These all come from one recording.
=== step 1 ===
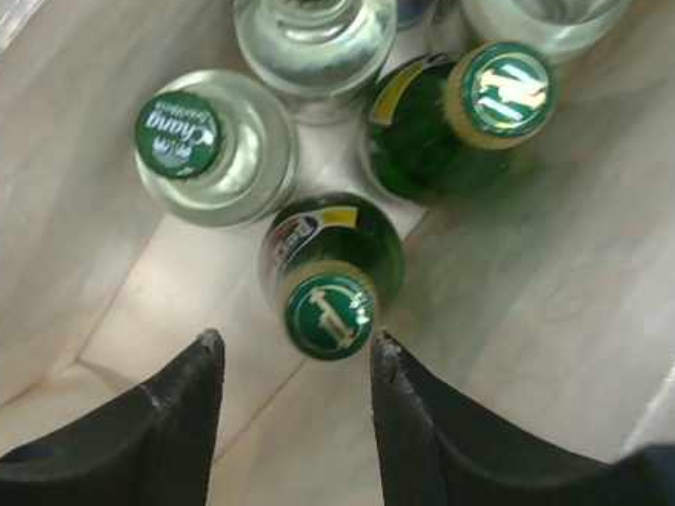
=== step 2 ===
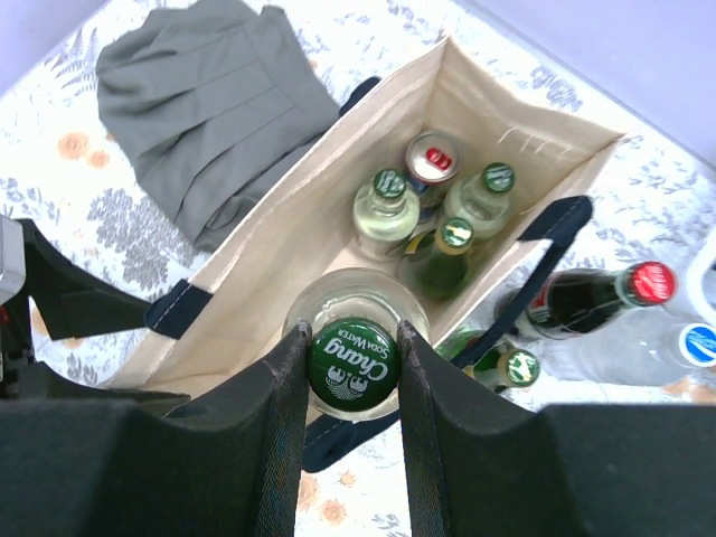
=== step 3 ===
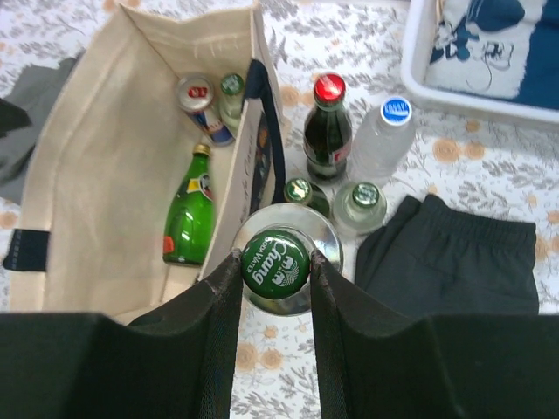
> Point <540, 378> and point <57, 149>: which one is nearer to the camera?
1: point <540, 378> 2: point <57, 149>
1: point <540, 378>
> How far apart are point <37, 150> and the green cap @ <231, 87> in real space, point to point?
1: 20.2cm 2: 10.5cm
1: 20.2cm
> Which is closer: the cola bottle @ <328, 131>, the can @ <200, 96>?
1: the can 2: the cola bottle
2: the cola bottle
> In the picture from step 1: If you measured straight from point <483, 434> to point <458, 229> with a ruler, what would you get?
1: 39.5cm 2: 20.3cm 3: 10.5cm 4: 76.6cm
2: 20.3cm
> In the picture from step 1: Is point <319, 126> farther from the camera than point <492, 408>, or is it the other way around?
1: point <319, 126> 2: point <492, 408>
1: point <319, 126>
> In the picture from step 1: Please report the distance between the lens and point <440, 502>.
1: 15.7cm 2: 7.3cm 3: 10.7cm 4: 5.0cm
2: 7.3cm
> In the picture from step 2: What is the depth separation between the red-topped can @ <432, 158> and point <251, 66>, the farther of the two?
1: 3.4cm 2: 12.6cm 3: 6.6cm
2: 12.6cm
